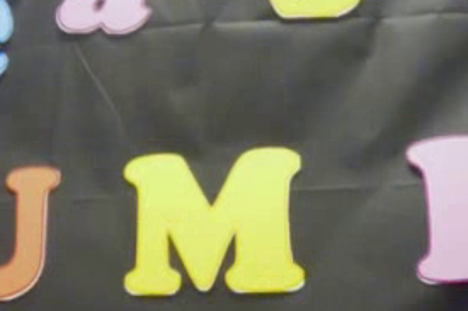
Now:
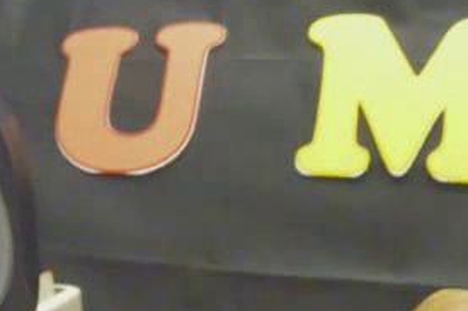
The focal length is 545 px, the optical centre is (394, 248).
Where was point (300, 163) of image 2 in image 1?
[128, 286]
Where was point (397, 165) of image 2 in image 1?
[203, 282]
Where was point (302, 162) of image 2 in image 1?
[129, 284]
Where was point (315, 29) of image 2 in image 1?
[129, 170]
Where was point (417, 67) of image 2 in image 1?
[211, 198]
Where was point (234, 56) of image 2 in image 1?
[68, 196]
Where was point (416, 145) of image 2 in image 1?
[215, 265]
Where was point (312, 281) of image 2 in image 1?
out of view
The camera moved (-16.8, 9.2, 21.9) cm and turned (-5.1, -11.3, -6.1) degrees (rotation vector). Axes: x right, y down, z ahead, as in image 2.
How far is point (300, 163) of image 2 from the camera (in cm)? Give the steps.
Same point in image 1: (128, 286)
Lens distortion: too large to triangulate
Depth: about 81.4 cm
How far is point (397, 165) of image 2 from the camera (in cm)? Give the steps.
Same point in image 1: (203, 282)
Lens distortion: too large to triangulate
Depth: about 80.5 cm
